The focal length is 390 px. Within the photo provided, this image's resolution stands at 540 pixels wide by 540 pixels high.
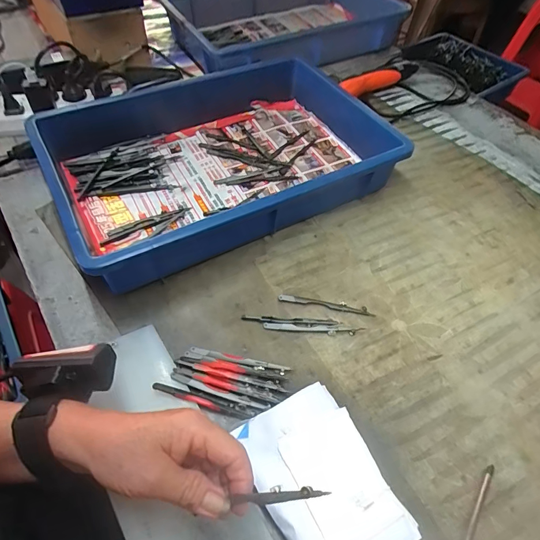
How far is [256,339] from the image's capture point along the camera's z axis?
1.356 ft

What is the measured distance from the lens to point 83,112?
54.5cm

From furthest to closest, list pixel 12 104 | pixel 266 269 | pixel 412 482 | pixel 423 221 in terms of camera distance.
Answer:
pixel 12 104, pixel 423 221, pixel 266 269, pixel 412 482

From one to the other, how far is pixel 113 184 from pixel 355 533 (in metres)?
0.473

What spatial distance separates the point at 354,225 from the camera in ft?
1.701

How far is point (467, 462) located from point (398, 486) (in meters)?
0.069

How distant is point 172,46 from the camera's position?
0.777 meters

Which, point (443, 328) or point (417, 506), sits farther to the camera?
point (443, 328)

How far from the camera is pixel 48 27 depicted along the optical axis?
2.641 ft

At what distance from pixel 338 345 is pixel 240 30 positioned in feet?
2.289

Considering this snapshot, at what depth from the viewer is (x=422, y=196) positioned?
56.2 cm

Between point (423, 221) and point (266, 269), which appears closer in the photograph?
point (266, 269)

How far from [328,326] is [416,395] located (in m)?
0.109

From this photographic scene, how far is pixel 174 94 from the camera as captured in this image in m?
0.580

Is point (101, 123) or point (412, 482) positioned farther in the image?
point (101, 123)

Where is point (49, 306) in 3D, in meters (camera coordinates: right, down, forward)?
(-0.241, 0.040, 0.425)

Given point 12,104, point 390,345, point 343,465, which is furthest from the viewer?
point 12,104

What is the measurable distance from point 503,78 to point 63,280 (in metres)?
1.086

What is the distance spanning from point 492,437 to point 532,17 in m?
1.855

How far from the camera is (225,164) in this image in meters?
0.570

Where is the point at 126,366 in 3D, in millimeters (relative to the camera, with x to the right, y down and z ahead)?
(-139, 94, 377)

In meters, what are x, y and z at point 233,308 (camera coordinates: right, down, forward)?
(-0.041, 0.043, 0.435)

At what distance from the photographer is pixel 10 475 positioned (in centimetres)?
26.8
